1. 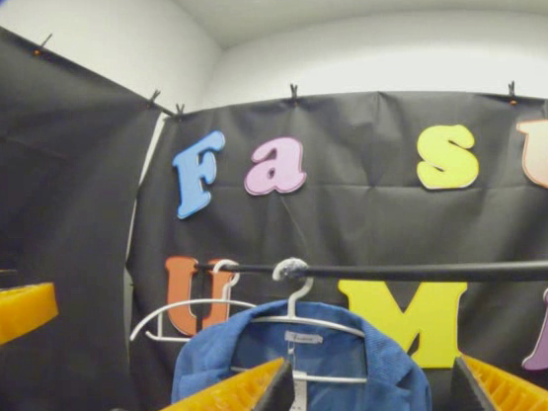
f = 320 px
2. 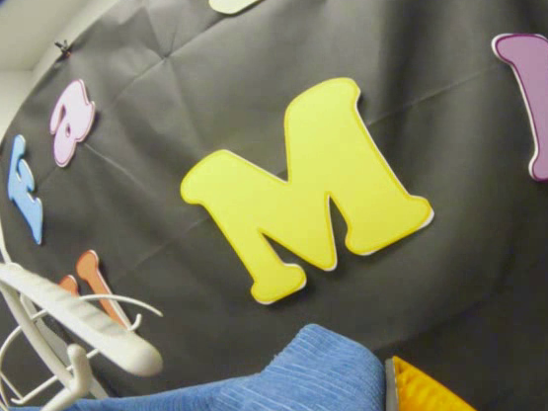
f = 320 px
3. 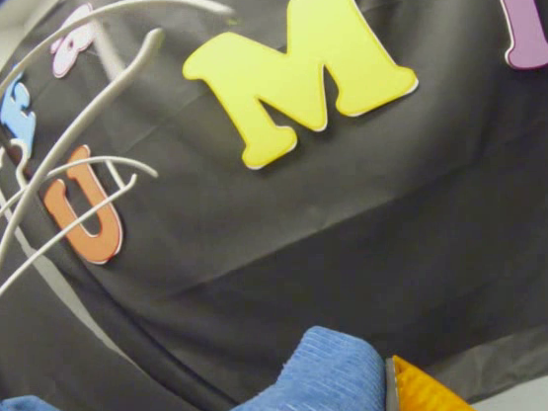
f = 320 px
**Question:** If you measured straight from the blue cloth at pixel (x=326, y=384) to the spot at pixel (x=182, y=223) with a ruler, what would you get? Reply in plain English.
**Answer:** Just about 63.0 centimetres.

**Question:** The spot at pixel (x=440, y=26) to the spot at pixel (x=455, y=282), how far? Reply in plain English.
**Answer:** Around 65.5 centimetres, point to point.

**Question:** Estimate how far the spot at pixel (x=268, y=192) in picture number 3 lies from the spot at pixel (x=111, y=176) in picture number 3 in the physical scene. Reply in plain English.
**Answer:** Around 38.3 centimetres.

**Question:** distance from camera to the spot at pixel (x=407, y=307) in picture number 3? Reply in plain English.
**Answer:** Depth: 69.2 centimetres.

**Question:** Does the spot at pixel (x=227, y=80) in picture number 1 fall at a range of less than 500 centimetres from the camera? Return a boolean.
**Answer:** true

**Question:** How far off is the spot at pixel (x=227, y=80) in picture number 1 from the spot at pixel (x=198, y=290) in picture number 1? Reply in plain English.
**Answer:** About 205.5 centimetres apart.

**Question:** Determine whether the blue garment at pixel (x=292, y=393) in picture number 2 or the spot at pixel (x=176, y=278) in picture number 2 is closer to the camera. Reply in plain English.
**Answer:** Going with the blue garment at pixel (x=292, y=393) in picture number 2.

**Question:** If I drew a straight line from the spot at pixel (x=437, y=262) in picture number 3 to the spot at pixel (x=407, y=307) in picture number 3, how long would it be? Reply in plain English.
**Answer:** Roughly 16.4 centimetres in a straight line.

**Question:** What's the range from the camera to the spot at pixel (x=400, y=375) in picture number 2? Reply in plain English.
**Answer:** About 10.6 centimetres.

